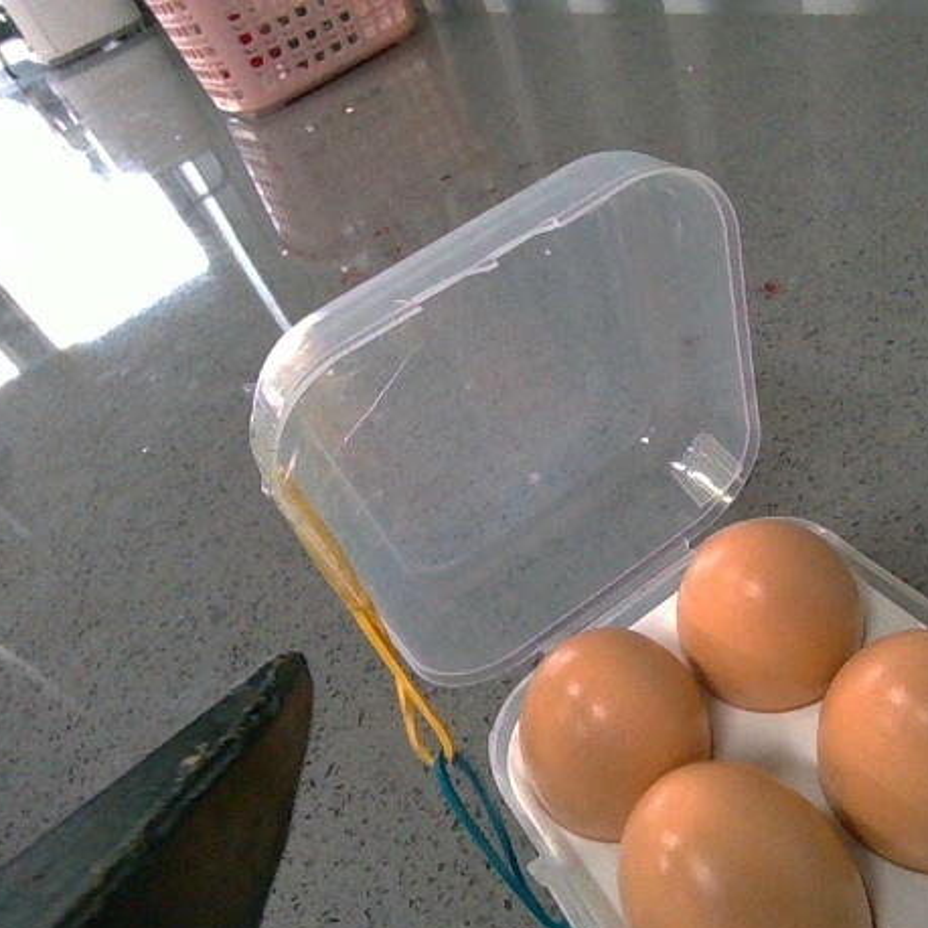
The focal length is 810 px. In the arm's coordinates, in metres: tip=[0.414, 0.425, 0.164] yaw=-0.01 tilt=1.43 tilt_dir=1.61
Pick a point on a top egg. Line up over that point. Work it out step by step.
Top egg: at (768, 598)
Going straight down, the gripper lands at: (703, 875)
Offset right in the image: about 0.021 m
Offset up in the image: about 0.057 m
Image right, in the arm's axes = (cos(yaw), sin(yaw)) = (cos(-0.01), sin(-0.01)) = (1.000, -0.010)
Image up, in the arm's axes = (-sin(yaw), cos(yaw)) = (0.010, 1.000)
Move = offset right * image right + offset up * image up = 0.021 * (1.000, -0.010) + 0.057 * (0.010, 1.000) = (0.022, 0.057) m
New position = tip + move = (0.414, 0.425) + (0.022, 0.057) = (0.436, 0.482) m
Distance to move = sqrt(0.022^2 + 0.057^2) = 0.061 m
Already lined up (within 0.02 m)? 0.061 >= 0.02, so no
